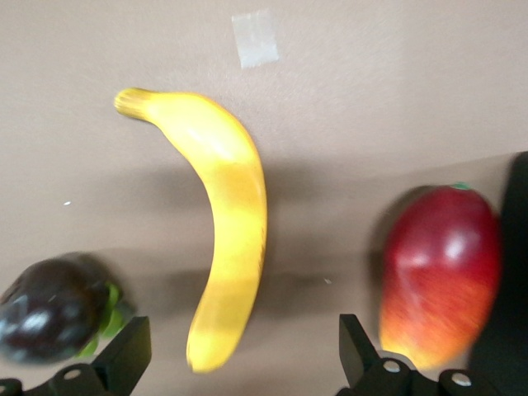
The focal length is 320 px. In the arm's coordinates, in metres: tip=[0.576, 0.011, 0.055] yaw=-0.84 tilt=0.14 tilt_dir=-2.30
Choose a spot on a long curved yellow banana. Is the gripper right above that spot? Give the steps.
Long curved yellow banana: pixel (215, 143)
Where the gripper would land: (248, 294)
Offset right in the picture ≈ -0.015 m
Offset up in the picture ≈ 0.089 m
Picture right, in the arm's axes = (cos(yaw), sin(yaw)) = (cos(-0.84), sin(-0.84)) = (0.667, -0.745)
Picture up, in the arm's axes = (-sin(yaw), cos(yaw)) = (0.745, 0.667)
Move = offset right × picture right + offset up × picture up = -0.015 × (0.667, -0.745) + 0.089 × (0.745, 0.667) = (0.056, 0.071) m
New position = tip + move = (0.576, 0.011) + (0.056, 0.071) = (0.632, 0.082) m
Length of the move = √(0.056² + 0.071²) = 0.090 m
Lined up (within 0.02 m)? 0.090 ≥ 0.02, so no
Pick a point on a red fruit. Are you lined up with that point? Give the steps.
Red fruit: pixel (442, 249)
Where the gripper would land: (248, 294)
Offset right in the picture ≈ 0.107 m
Offset up in the picture ≈ 0.031 m
Picture right, in the arm's axes = (cos(yaw), sin(yaw)) = (cos(-0.84), sin(-0.84)) = (0.667, -0.745)
Picture up, in the arm's axes = (-sin(yaw), cos(yaw)) = (0.745, 0.667)
Move = offset right × picture right + offset up × picture up = 0.107 × (0.667, -0.745) + 0.031 × (0.745, 0.667) = (0.094, -0.059) m
New position = tip + move = (0.576, 0.011) + (0.094, -0.059) = (0.670, -0.048) m
Length of the move = √(0.094² + (-0.059)²) = 0.111 m
Lined up (within 0.02 m)? 0.111 ≥ 0.02, so no
